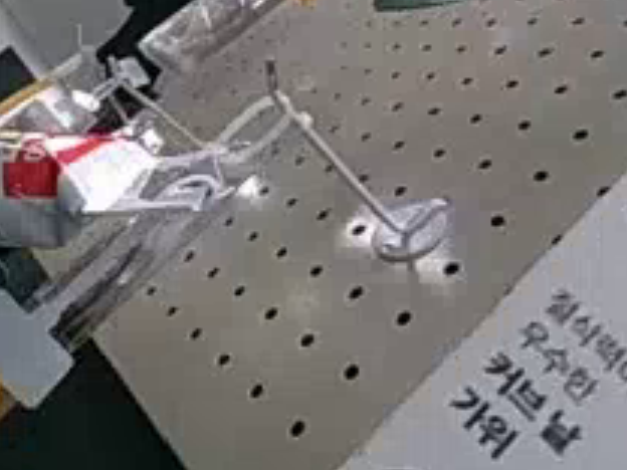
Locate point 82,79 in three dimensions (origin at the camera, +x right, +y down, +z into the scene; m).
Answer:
(-0.197, -0.132, 0.532)

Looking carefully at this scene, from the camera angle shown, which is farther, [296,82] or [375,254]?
[296,82]

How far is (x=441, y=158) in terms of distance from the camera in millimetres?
329

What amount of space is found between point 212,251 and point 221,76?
0.266 metres

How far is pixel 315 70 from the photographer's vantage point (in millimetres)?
480

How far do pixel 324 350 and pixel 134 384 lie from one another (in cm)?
9.9

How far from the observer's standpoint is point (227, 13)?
1.237 feet

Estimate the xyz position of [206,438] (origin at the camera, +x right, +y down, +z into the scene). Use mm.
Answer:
(-43, 81, 264)

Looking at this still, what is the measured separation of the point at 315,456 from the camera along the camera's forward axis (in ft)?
0.776

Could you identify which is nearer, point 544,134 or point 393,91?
point 544,134

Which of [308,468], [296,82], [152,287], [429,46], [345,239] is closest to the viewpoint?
[308,468]

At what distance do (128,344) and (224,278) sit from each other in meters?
0.060

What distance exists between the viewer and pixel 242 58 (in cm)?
58.3

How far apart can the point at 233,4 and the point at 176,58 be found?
0.160 ft

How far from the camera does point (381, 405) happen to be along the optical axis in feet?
0.785

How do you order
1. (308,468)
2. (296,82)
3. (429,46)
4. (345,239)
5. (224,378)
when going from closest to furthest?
(308,468) < (224,378) < (345,239) < (429,46) < (296,82)

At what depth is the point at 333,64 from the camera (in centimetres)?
47.3

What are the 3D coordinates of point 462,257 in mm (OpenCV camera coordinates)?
(59, 9, 274)

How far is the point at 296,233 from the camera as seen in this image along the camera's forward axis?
1.105 ft

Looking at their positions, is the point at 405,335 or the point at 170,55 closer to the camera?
the point at 405,335

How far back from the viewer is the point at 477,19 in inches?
16.47

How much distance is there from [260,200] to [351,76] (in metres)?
0.124

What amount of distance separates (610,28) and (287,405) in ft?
0.827
